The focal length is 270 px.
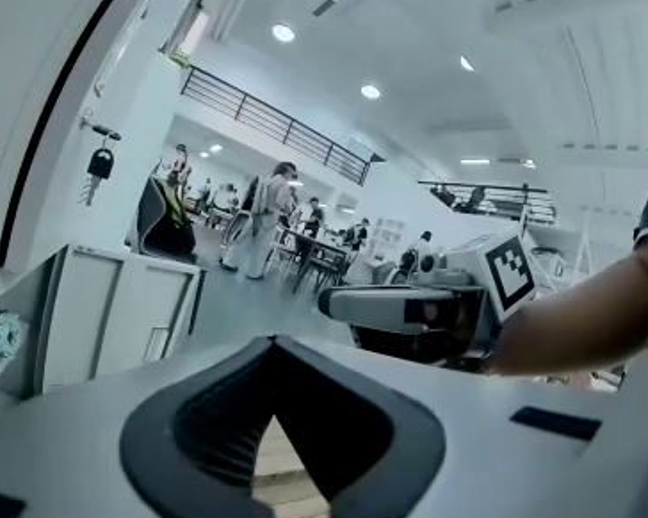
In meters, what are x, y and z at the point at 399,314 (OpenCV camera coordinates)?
(0.059, 0.043, 0.214)

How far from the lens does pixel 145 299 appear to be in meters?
0.458

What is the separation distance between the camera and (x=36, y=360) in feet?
1.074

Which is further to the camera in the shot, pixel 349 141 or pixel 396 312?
pixel 349 141

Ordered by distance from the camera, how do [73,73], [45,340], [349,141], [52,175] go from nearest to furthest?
[73,73]
[52,175]
[45,340]
[349,141]

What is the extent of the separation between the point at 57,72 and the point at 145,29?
0.631ft

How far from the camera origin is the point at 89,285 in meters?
0.362

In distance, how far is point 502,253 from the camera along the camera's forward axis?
22.8 centimetres

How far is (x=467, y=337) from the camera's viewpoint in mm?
225

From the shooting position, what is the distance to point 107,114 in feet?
0.778

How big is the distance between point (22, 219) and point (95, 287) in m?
0.307

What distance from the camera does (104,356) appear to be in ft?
1.389

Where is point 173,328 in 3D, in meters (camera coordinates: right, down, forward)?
(-0.325, 0.165, 0.536)

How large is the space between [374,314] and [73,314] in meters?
0.498

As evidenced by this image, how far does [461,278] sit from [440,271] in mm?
25

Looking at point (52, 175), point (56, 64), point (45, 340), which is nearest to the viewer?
point (56, 64)

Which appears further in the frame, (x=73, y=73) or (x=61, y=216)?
(x=61, y=216)

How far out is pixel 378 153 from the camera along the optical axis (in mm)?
6675

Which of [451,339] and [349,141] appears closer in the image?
[451,339]

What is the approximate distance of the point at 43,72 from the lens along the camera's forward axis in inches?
3.35

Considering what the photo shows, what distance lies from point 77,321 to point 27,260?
31.8 centimetres

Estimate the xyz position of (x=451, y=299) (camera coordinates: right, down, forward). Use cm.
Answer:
(10.6, 3.5, 22.5)

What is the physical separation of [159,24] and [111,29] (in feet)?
0.742
